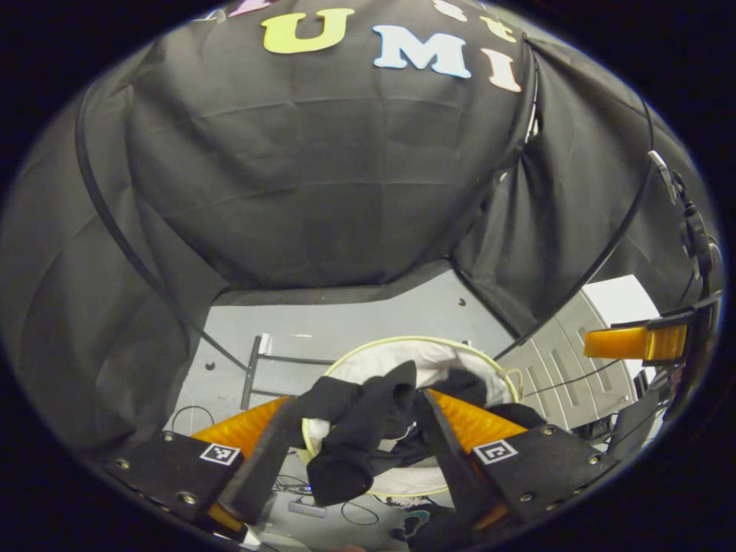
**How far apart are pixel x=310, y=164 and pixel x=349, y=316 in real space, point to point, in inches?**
27.0 in

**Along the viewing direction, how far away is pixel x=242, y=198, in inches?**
27.5 in

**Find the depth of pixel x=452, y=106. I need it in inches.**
24.6 in

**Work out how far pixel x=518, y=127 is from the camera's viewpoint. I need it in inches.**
29.2 in

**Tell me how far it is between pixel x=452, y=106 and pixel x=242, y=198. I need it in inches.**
32.1 in

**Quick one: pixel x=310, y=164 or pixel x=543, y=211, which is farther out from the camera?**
pixel x=543, y=211

